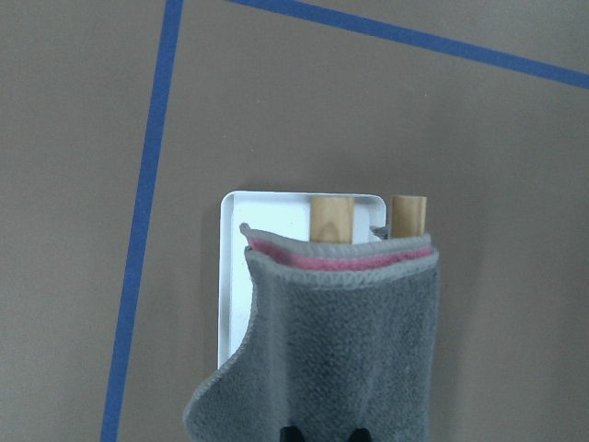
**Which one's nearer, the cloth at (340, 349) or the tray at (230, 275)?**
the cloth

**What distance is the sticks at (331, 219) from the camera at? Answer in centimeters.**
roughly 14 cm

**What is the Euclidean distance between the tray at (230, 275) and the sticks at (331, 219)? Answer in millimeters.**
roughly 144 mm

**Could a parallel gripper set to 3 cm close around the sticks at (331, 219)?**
yep

